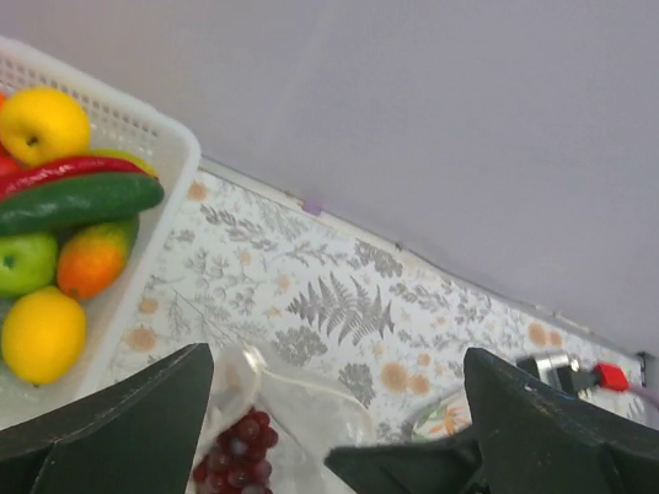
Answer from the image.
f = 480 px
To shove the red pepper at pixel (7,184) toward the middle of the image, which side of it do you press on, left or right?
Left
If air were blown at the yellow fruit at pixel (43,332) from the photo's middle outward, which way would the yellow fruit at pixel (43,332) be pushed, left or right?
Left
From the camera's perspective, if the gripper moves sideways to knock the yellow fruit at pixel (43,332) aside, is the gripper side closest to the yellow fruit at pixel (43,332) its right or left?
Left
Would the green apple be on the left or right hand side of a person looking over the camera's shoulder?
Left
